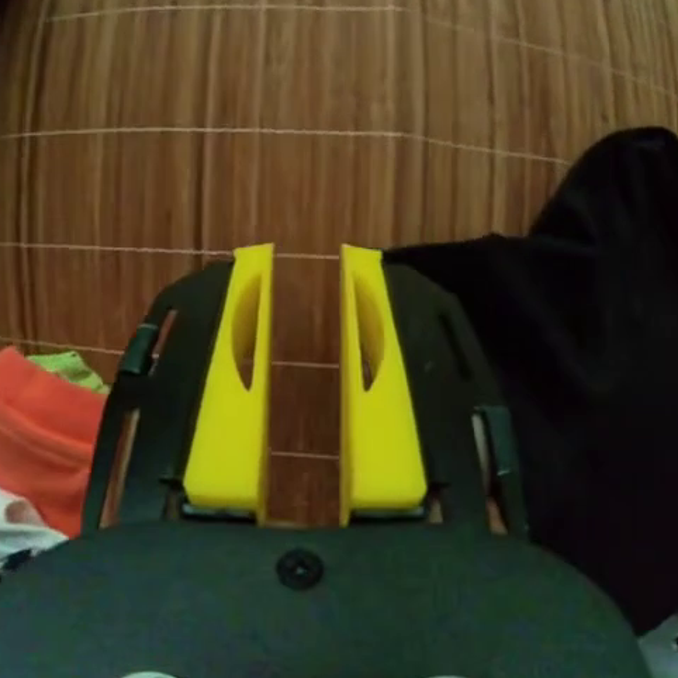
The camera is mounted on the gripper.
- From where this photo was taken, how far away is the surface at <457, 141>?
[1] 63 cm
[2] 34 cm
[3] 10 cm
[4] 19 cm
- 4
- From where this photo was taken, how far away is the surface at <540, 189>?
[1] 11 cm
[2] 20 cm
- 2
- From where this photo was taken, how far away is the surface at <483, 384>?
[1] 15 cm
[2] 5 cm
[3] 3 cm
[4] 9 cm
- 4
